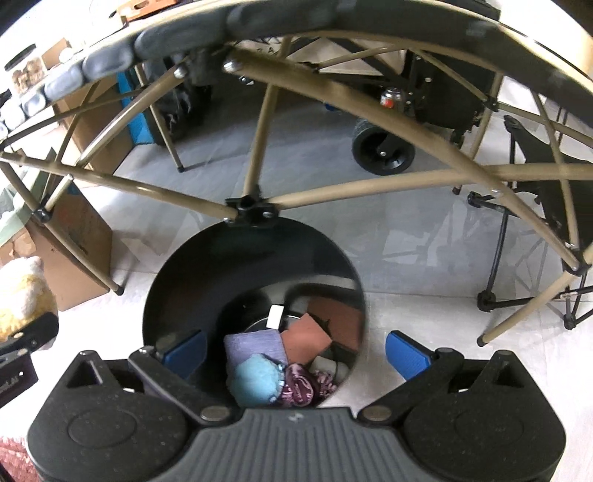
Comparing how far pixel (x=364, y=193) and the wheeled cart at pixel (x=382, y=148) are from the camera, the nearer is pixel (x=364, y=193).
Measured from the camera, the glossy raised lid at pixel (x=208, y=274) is 0.337m away.
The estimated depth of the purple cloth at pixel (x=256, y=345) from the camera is 0.439m.
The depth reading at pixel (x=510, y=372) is 0.068m.
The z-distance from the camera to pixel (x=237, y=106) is 0.971m.
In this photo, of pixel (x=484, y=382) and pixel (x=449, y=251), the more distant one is pixel (x=449, y=251).
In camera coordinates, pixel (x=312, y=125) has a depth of 0.856m.
